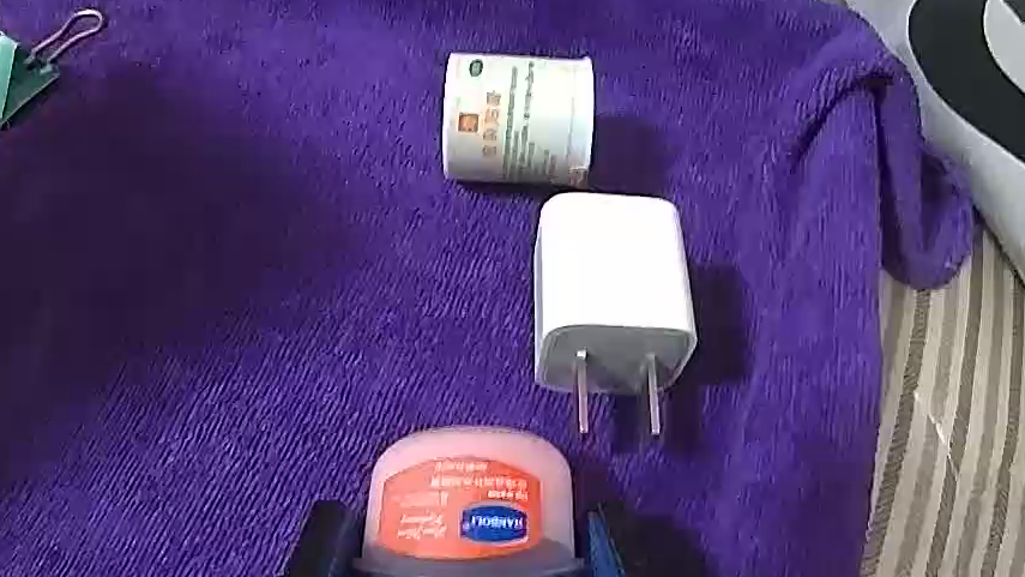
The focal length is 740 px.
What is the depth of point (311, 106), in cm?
17.9
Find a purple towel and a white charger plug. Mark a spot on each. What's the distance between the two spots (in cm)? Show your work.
Purple towel: at (30, 433), depth ≈ 13.4 cm
White charger plug: at (609, 254), depth ≈ 12.6 cm
Gap across the image ≈ 12.1 cm
Depth gap = 13.4 - 12.6 = 0.8 cm
Straight-line distance = √(gap across the image² + depth gap²) = √(12.1² + 0.8²) = 12.1 cm
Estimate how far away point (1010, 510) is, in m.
0.132
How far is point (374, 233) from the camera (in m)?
0.159
